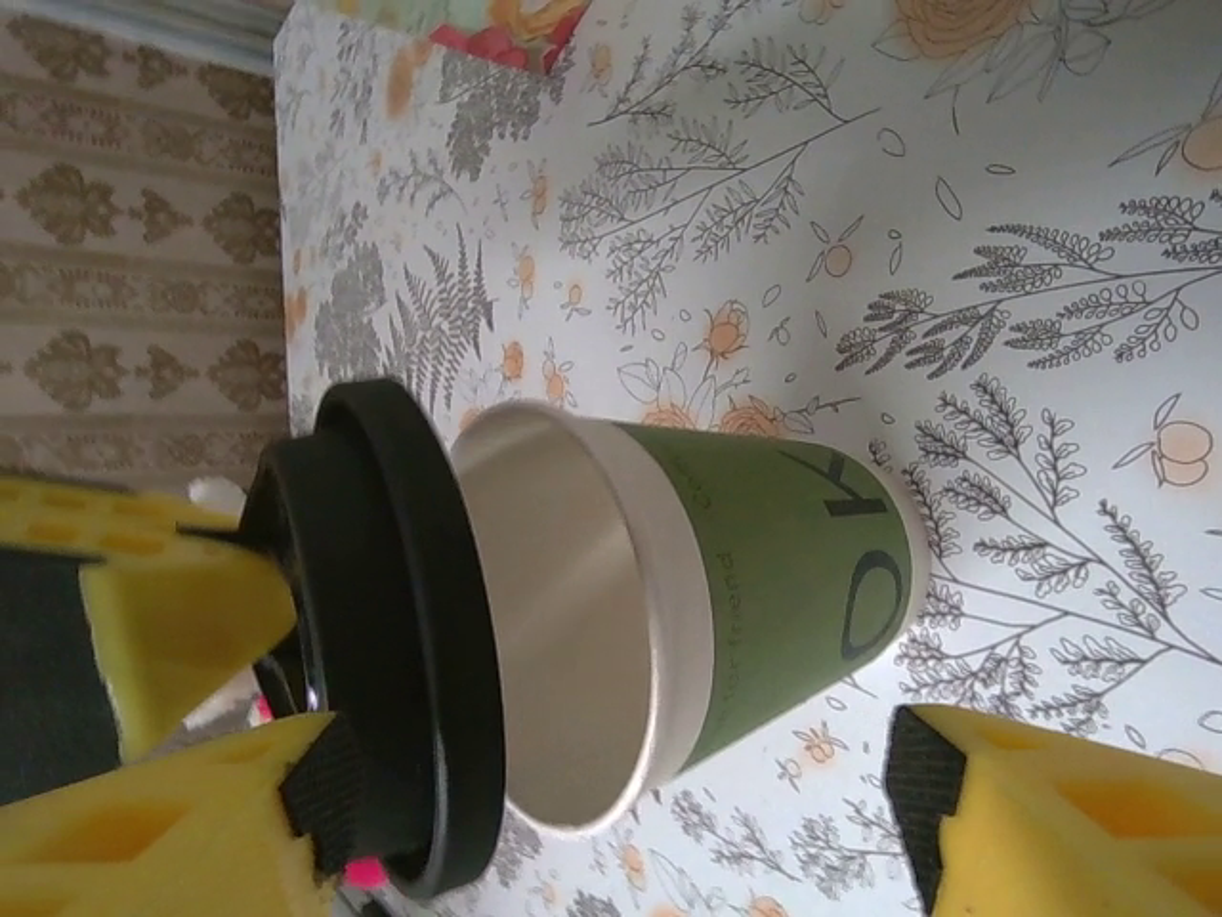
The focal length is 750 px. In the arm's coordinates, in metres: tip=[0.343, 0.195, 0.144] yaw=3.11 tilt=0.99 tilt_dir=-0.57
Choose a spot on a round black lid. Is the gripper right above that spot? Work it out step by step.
Round black lid: pixel (411, 633)
Spot straight below the gripper: (1068, 604)
Error right in the image ≈ -0.026 m
Error up in the image ≈ 0.012 m (measured parallel to the ground, though from here the point appears below the landing spot)
Image right, in the arm's axes = (cos(yaw), sin(yaw)) = (cos(3.11), sin(3.11)) = (-1.000, 0.032)
Image up, in the arm's axes = (-sin(yaw), cos(yaw)) = (-0.032, -1.000)
Move = error right · image right + error up · image up = -0.026 · (-1.000, 0.032) + 0.012 · (-0.032, -1.000) = (0.026, -0.013) m
Target = tip + move = (0.343, 0.195) + (0.026, -0.013) = (0.369, 0.182) m
Length of the move = √(0.026² + (-0.013)²) = 0.029 m
Lined up (within 0.02 m)? 0.029 ≥ 0.02, so no
